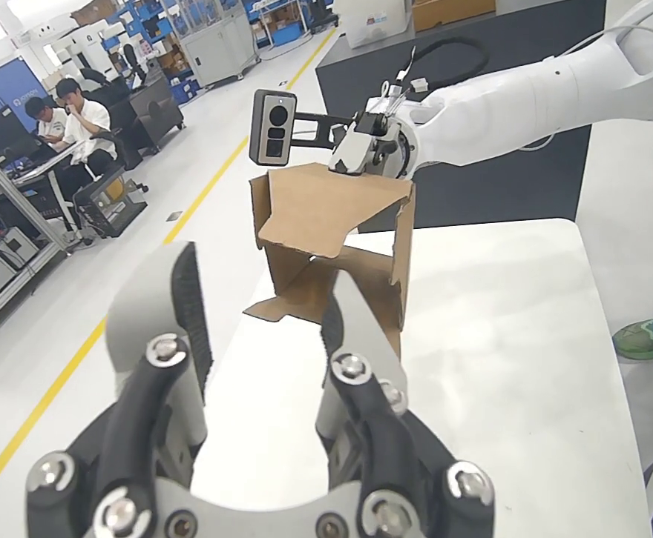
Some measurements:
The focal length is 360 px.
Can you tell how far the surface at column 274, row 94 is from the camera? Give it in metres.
About 0.320 m
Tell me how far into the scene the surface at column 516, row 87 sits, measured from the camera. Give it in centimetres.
About 39.5 cm
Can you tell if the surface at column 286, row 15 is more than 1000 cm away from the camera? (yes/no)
No
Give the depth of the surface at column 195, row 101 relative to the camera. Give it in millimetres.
About 5425 mm
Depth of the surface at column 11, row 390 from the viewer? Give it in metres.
About 1.694 m
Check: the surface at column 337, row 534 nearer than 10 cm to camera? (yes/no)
Yes
